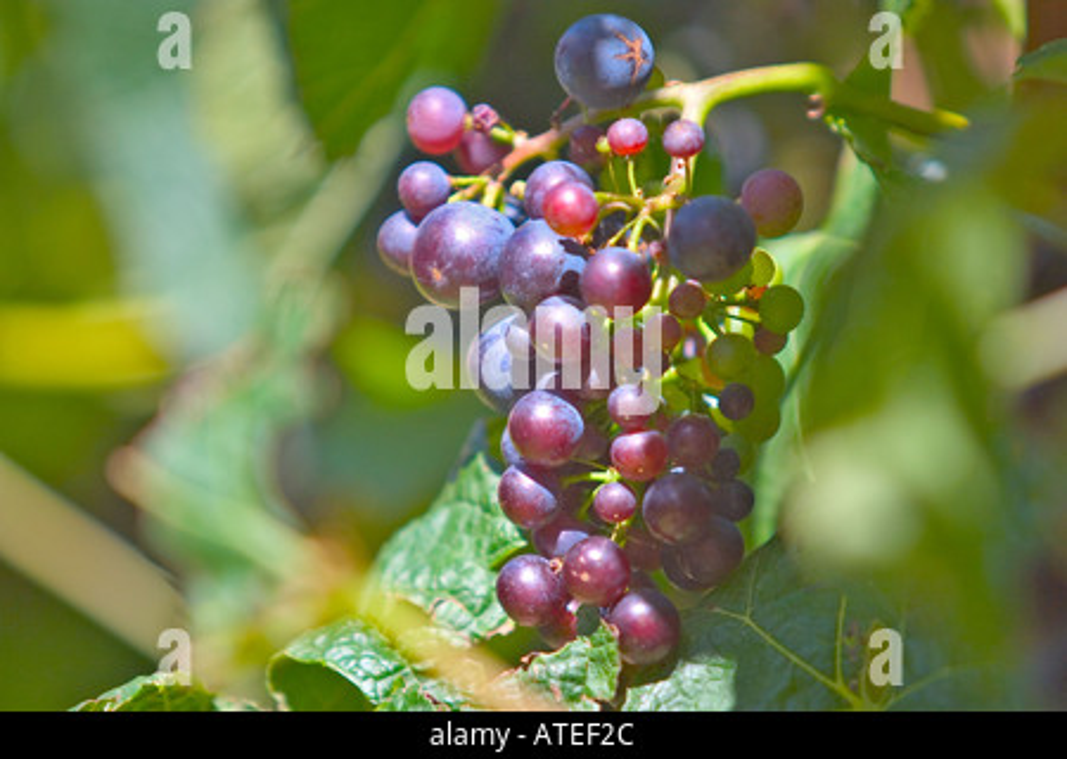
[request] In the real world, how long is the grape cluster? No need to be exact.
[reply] Roughly 9 centimeters.
